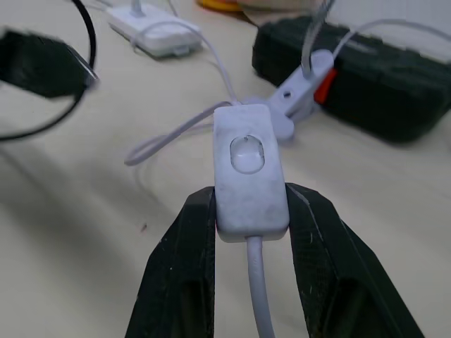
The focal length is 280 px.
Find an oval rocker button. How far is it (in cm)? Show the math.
Position in the image: (246, 153)
Edges: (231, 156), (263, 153)
Size in the image = √((263 - 231)² + (156 - 153)²) = 32 px
Actual size ≈ 1.2 cm
Depth = focal length × actual size / size in the image = 280 × 1.2 / 32 = 10.5 cm
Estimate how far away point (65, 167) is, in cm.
24.1
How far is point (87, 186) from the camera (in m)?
0.23
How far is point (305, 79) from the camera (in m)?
0.30
